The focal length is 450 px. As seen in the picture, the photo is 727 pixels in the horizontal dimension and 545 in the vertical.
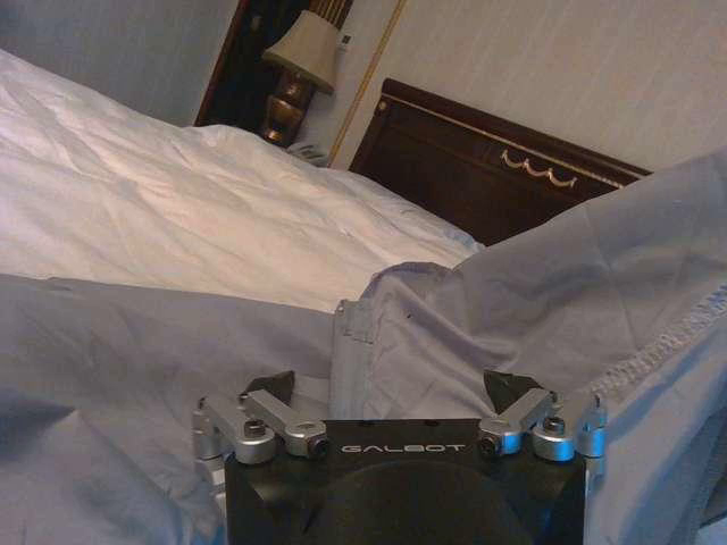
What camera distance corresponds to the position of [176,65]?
10.821 ft

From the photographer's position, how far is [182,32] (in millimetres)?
3214

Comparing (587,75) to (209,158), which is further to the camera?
(587,75)

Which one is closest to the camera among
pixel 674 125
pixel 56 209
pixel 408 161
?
pixel 56 209

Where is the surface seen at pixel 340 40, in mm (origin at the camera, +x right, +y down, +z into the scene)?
(-154, -1436, 2682)

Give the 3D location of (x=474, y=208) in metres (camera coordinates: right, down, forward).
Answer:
(0.498, -0.322, 2.054)

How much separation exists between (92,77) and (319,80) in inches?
66.08

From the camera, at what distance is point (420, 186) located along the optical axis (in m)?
2.228

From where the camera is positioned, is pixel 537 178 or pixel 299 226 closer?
pixel 299 226

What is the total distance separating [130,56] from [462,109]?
241.2cm

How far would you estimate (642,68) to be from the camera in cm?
173.3

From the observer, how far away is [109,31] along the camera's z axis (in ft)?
9.549

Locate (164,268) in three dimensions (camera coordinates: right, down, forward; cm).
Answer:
(-22.2, -1.1, 49.1)

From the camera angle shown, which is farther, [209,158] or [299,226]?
[209,158]

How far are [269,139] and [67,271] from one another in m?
2.388

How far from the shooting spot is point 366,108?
2.530 meters

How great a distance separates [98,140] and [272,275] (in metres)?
0.489

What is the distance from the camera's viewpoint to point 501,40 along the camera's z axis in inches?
81.84

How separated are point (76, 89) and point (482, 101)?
1649mm

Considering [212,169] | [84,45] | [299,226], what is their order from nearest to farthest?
1. [299,226]
2. [212,169]
3. [84,45]

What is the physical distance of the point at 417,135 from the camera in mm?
2250

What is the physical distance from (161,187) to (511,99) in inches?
70.03

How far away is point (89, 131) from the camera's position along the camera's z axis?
2.862 feet
